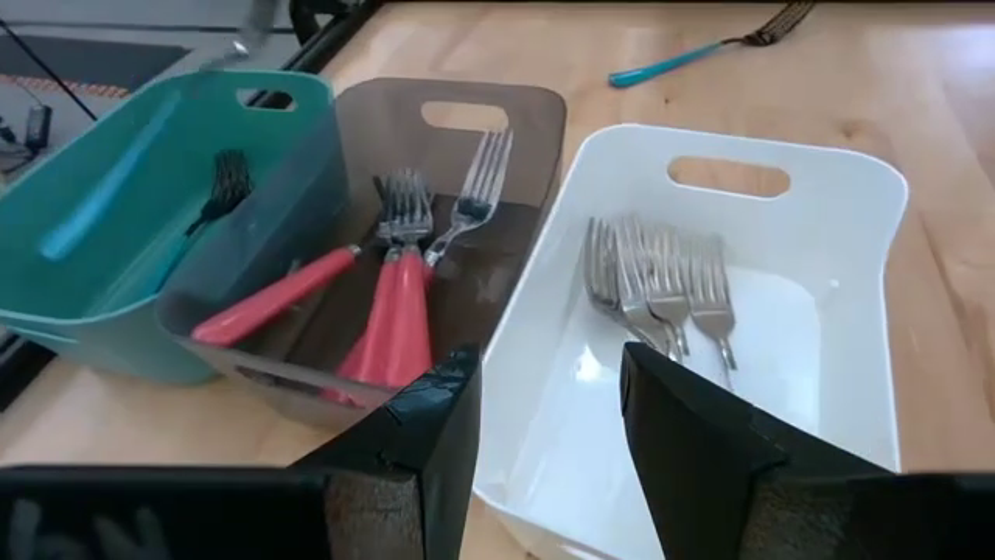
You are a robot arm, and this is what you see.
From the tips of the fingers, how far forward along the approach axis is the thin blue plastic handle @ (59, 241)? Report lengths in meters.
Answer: around 0.189 meters
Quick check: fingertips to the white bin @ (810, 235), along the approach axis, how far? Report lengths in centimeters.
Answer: around 15.0 centimeters
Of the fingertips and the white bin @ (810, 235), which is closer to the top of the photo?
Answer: the white bin @ (810, 235)
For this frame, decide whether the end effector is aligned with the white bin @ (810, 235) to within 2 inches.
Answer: no
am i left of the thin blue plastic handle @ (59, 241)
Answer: no
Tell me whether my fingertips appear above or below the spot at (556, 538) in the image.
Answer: above
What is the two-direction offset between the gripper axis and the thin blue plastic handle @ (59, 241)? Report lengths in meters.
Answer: left 0.272 meters; down 0.021 meters
